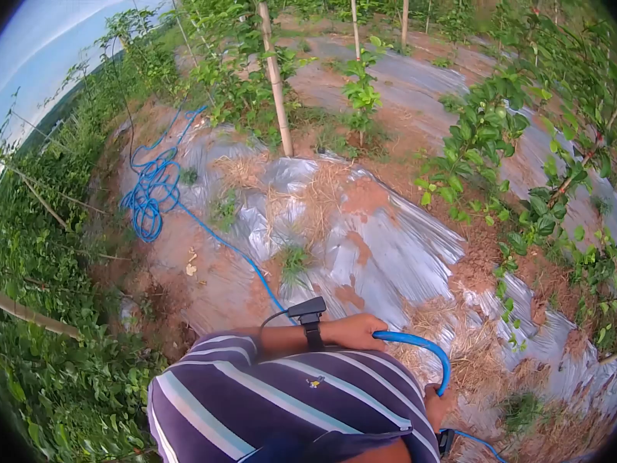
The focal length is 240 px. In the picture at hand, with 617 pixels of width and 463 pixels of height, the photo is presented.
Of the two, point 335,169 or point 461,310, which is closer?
point 461,310

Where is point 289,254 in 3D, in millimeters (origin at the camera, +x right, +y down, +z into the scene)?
(-120, 141, 1467)

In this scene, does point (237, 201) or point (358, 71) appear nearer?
point (358, 71)

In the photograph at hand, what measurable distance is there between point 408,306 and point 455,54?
2.804 meters

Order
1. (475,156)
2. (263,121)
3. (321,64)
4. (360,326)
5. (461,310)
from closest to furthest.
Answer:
(360,326) → (475,156) → (461,310) → (263,121) → (321,64)

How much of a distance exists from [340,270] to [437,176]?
30.00 inches

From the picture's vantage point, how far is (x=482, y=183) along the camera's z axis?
1.314m

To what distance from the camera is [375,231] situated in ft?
4.586

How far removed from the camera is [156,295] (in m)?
1.573

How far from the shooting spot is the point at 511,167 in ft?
4.205

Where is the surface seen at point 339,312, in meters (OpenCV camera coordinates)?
(0.174, 0.460, 1.283)

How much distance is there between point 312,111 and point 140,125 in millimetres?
2961

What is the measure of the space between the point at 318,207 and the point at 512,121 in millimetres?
1250

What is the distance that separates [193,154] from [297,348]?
2.202 m

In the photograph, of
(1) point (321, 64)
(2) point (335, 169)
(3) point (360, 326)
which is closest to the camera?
(3) point (360, 326)

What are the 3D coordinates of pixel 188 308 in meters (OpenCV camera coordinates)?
(-0.881, 0.568, 1.519)

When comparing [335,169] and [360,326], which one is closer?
[360,326]

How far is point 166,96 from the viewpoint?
298.7cm

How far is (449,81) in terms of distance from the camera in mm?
1867

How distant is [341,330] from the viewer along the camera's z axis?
401 millimetres

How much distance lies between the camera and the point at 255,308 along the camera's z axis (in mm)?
1443

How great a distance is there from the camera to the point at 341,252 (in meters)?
1.415

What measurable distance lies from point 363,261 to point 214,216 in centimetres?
113.3
